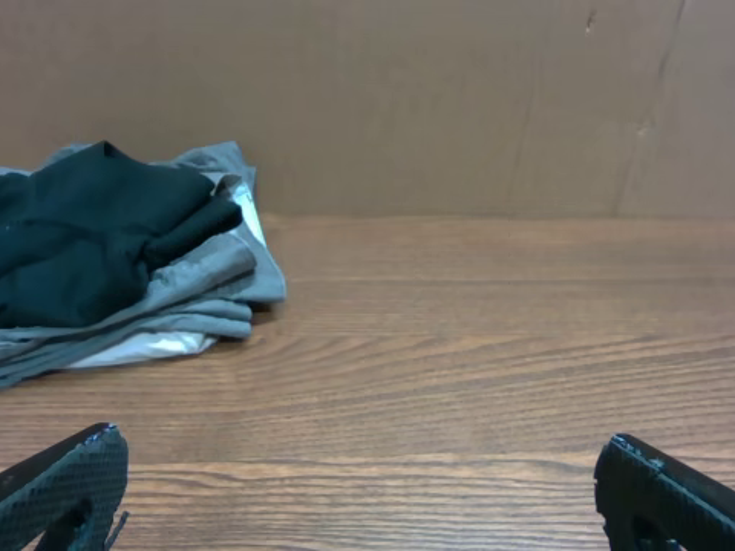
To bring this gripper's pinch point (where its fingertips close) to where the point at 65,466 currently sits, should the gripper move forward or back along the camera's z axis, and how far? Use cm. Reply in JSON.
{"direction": "back", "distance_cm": 1.9}

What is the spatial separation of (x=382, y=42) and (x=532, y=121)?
0.635 ft

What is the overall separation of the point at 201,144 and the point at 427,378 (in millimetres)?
374

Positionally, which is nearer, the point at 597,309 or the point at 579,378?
the point at 579,378

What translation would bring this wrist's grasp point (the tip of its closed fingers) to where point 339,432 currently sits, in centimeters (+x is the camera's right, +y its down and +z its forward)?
(-1.7, 6.6, 22.2)

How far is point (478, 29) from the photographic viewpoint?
1.683 ft

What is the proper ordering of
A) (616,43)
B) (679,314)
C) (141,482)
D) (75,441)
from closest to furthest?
(75,441), (141,482), (679,314), (616,43)

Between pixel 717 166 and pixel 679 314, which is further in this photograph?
pixel 717 166

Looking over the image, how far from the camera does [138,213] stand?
0.375 m

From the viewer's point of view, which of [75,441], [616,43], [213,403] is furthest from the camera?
[616,43]

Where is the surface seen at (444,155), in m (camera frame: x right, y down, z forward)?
(0.090, -0.140, 0.582)

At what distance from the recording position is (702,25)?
0.527 m

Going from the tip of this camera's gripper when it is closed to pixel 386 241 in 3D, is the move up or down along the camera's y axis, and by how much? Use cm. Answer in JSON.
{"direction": "up", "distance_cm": 7.2}

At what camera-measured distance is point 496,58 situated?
20.84 inches

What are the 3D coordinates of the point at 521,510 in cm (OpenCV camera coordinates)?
(8.5, 13.0, 27.3)

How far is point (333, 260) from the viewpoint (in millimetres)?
512

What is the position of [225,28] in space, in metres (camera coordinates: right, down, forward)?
(-0.142, -0.248, 0.495)

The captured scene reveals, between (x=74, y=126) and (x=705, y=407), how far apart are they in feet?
2.107

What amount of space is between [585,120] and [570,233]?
13.1 cm

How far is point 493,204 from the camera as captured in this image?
62.0 cm

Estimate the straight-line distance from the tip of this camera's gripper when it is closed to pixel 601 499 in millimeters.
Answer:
47

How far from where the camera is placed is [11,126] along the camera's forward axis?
0.533m

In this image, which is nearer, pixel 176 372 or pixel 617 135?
pixel 176 372

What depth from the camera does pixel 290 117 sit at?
0.546 metres

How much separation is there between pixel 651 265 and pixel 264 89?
455 millimetres

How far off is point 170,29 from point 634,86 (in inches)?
19.75

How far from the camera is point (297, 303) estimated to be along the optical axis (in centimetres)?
44.2
